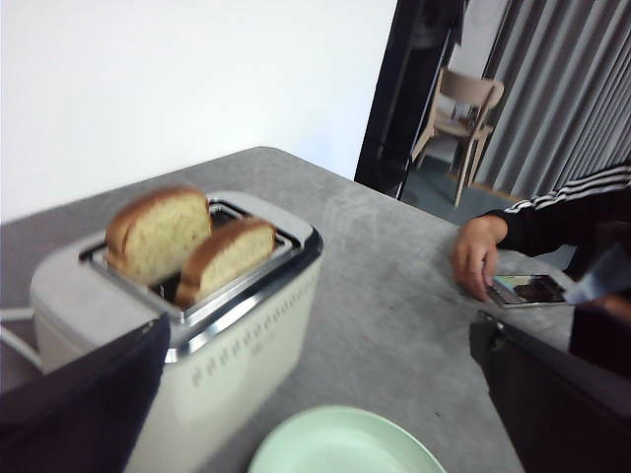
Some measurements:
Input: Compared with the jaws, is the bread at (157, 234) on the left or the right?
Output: Left.
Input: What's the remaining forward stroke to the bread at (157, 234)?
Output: 25.4 cm.
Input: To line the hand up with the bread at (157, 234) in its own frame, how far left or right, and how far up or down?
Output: Left by 14.5 cm, down by 6.3 cm.
